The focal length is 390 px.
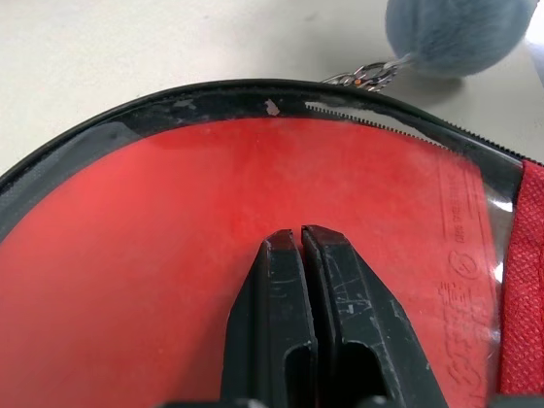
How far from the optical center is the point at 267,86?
0.469ft

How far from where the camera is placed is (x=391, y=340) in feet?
0.202

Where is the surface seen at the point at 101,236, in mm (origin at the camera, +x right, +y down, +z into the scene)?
(-51, 10, 113)

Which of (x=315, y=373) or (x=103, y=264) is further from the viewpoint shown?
(x=103, y=264)

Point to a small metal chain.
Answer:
(367, 73)

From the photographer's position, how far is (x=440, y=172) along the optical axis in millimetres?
122

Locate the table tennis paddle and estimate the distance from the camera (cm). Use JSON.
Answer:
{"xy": [147, 255], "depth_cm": 10.8}

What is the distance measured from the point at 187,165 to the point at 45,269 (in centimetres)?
5.3

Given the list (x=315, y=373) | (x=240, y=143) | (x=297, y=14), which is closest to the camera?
(x=315, y=373)

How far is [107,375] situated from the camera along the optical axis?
0.090m

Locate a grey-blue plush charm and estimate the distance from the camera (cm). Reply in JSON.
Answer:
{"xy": [462, 12], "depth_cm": 13.1}

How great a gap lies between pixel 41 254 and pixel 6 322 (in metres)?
0.020

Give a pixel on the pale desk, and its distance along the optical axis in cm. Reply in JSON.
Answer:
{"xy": [147, 31], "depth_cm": 21.4}

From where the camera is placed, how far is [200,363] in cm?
9.0

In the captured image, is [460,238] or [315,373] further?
[460,238]

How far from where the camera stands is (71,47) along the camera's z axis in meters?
0.211

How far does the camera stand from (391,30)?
152mm

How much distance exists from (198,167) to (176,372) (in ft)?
0.212

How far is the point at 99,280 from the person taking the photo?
0.105 metres

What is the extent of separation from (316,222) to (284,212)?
0.40 inches

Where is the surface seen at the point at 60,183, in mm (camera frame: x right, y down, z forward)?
(-71, -7, 125)
